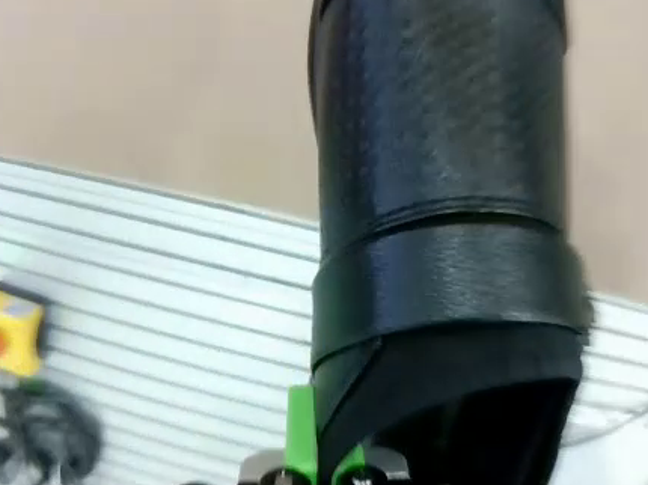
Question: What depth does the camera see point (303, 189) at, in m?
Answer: 0.354 metres

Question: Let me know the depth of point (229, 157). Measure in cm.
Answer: 35.1 centimetres

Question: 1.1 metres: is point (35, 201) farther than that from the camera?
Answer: No

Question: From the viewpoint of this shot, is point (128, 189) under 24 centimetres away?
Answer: No

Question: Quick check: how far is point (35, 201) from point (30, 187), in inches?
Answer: 0.6 inches

